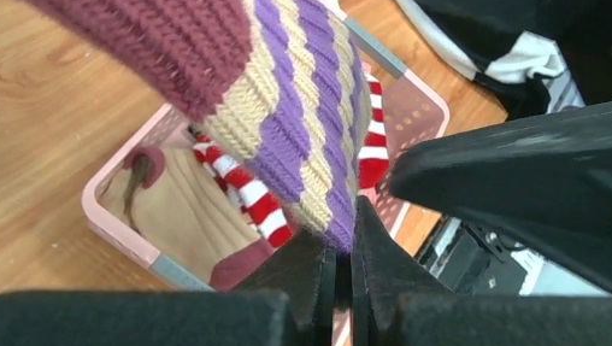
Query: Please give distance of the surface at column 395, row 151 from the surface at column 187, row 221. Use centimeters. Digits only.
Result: 24.3
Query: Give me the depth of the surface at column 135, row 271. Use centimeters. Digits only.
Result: 42.5
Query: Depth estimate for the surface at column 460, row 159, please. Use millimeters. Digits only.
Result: 90
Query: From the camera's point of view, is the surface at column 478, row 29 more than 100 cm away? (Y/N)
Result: N
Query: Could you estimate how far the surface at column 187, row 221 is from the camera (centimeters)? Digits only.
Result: 41.4
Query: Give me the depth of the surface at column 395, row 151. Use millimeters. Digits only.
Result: 555
